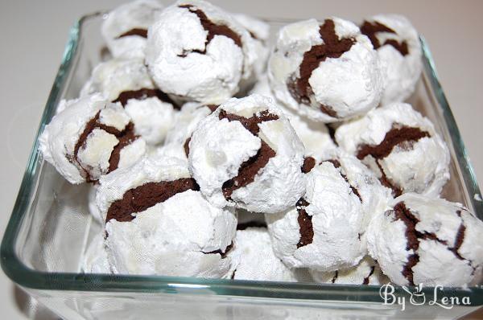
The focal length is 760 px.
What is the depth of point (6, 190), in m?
0.29
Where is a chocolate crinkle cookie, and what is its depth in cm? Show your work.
Location: (163, 223)
Endpoints: (100, 182), (230, 263)
Apparent span = √((230 - 100)² + (263 - 182)²) = 153 px
True span ≈ 4.3 cm
Depth = focal length · true span / apparent span = 760 · 4.3 / 153 = 21.4 cm
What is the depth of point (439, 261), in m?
0.21
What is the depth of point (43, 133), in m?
0.24
